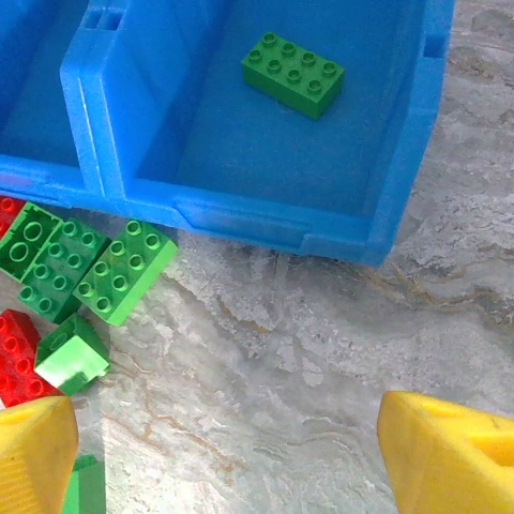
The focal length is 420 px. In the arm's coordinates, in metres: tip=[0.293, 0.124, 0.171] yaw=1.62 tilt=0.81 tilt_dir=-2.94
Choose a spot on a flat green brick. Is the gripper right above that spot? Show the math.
Flat green brick: at (291, 73)
Where the gripper would land: (273, 413)
Offset right in the image ≈ 0.028 m
Offset up in the image ≈ 0.211 m
Image right, in the arm's axes = (cos(yaw), sin(yaw)) = (cos(1.62), sin(1.62)) = (-0.049, 0.999)
Image up, in the arm's axes = (-sin(yaw), cos(yaw)) = (-0.999, -0.049)
Move = offset right * image right + offset up * image up = 0.028 * (-0.049, 0.999) + 0.211 * (-0.999, -0.049) = (-0.212, 0.018) m
Target = tip + move = (0.293, 0.124) + (-0.212, 0.018) = (0.081, 0.142) m
Distance to move = sqrt((-0.212)^2 + 0.018^2) = 0.213 m
Lined up (within 0.02 m)? 0.213 >= 0.02, so no
